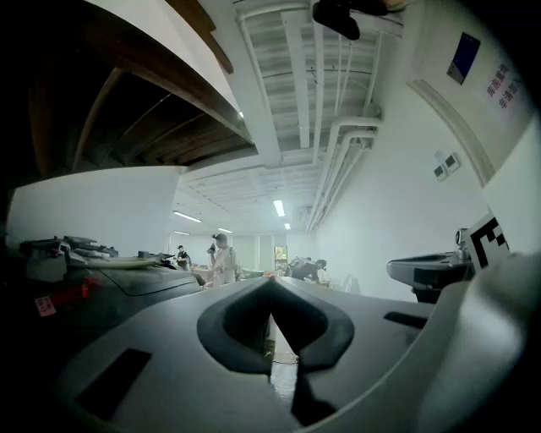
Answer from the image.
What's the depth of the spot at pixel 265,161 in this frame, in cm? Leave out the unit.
177.4
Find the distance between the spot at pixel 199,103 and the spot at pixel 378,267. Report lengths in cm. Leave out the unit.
230.9
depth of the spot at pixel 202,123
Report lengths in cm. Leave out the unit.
88.2
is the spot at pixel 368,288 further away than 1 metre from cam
yes
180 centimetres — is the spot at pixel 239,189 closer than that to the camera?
no
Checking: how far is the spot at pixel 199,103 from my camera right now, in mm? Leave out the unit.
502
